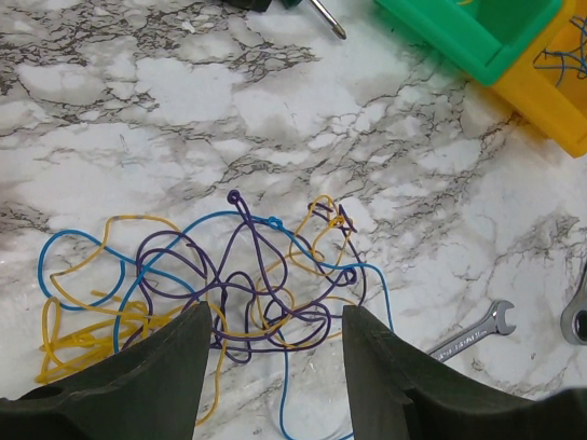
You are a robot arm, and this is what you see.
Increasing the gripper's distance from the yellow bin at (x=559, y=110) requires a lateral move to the left.
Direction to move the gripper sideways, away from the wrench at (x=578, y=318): left.
